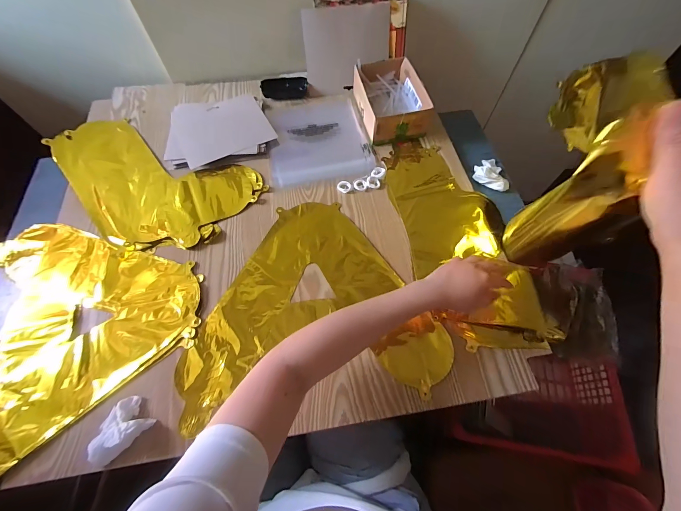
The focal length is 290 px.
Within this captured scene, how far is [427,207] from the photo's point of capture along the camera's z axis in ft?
1.84

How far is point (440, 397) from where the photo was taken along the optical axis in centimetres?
41.3

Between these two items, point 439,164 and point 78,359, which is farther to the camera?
point 439,164

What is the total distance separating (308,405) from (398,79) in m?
0.71

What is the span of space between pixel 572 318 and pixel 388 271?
0.58 meters

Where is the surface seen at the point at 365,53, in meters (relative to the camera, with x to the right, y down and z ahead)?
(0.058, -0.474, 0.692)

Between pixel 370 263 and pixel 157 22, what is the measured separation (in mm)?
698

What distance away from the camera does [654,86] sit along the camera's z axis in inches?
8.39

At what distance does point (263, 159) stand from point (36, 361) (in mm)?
502

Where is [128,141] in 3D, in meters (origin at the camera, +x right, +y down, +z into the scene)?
(-0.471, -0.254, 0.654)

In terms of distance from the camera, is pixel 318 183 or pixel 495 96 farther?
pixel 495 96

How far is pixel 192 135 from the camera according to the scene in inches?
25.13

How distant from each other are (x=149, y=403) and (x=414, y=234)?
0.49 m

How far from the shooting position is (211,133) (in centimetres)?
64.1

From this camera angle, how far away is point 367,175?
596mm

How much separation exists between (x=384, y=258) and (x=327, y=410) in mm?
253

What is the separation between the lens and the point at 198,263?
20.52 inches

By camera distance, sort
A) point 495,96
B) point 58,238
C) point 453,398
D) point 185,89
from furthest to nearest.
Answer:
1. point 495,96
2. point 185,89
3. point 58,238
4. point 453,398

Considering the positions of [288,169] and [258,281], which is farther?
[288,169]

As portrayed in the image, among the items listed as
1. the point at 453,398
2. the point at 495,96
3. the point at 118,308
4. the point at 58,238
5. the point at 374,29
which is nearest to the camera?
the point at 453,398

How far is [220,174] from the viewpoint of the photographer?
612mm

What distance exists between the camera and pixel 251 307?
1.585ft

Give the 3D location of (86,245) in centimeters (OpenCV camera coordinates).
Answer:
(-46.6, -1.9, 54.0)
